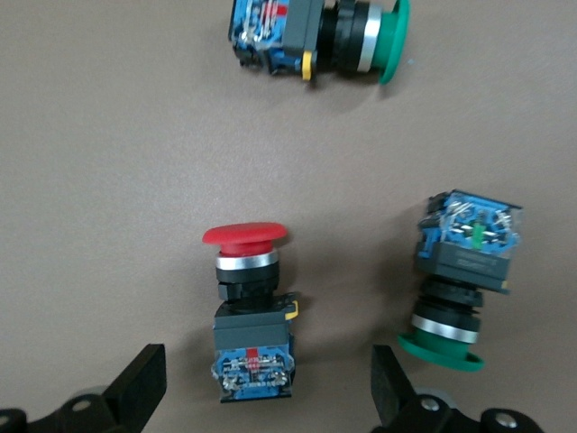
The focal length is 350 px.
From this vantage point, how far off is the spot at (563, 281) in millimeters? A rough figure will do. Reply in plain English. 186 millimetres, roughly.
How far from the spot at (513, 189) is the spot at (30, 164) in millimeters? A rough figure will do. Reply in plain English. That's roughly 256 millimetres.
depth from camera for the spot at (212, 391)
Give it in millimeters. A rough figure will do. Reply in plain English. It's about 184 millimetres away.
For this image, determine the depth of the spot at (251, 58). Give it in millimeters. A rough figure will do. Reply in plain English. Depth: 170 millimetres.
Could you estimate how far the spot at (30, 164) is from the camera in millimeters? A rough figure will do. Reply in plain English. Its depth is about 182 millimetres.
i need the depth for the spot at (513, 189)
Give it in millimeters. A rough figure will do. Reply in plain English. It's roughly 185 millimetres from the lens.
